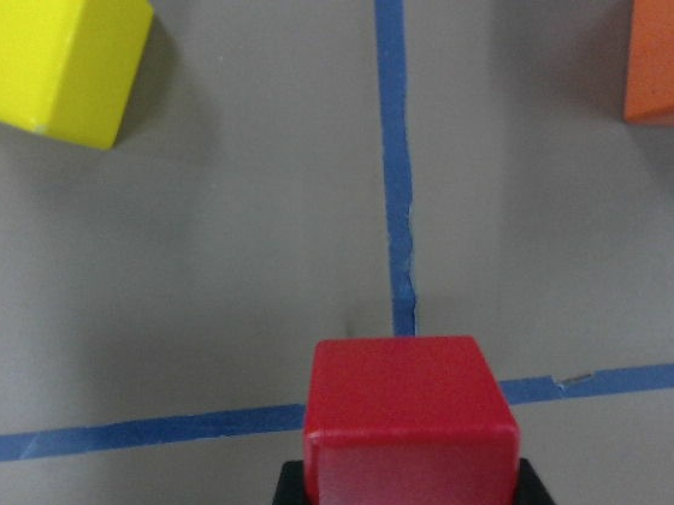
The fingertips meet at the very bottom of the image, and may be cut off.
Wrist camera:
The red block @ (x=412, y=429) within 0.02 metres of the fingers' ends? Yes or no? no
